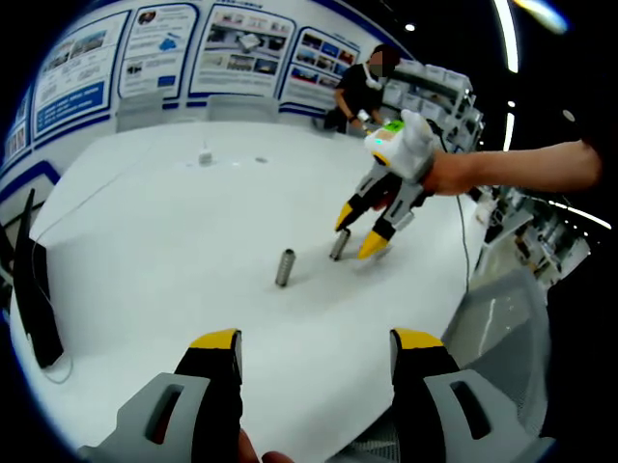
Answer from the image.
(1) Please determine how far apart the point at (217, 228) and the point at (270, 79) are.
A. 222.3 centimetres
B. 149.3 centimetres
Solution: A.
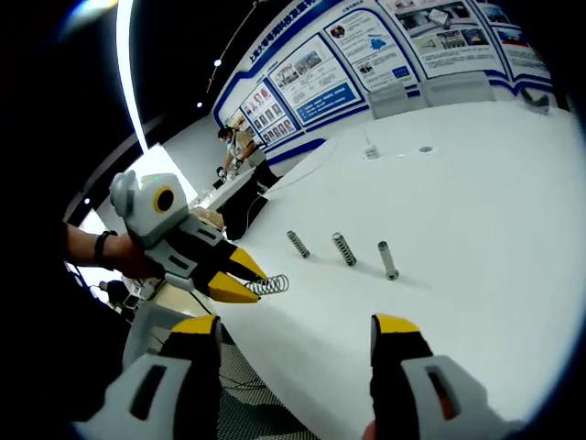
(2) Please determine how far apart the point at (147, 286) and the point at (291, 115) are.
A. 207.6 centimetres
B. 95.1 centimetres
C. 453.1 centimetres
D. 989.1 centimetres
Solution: C.
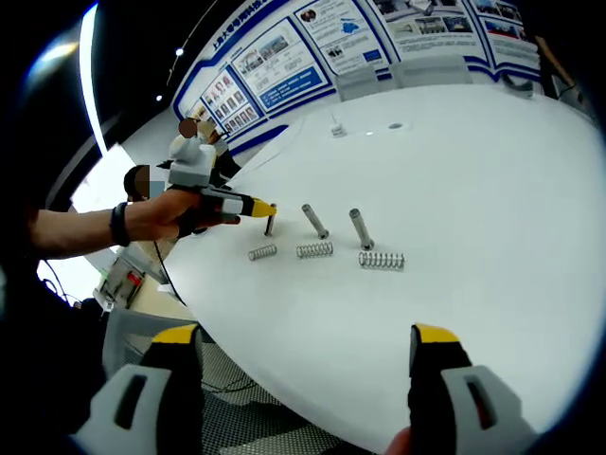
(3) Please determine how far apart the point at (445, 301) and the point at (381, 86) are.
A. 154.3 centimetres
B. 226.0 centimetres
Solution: B.
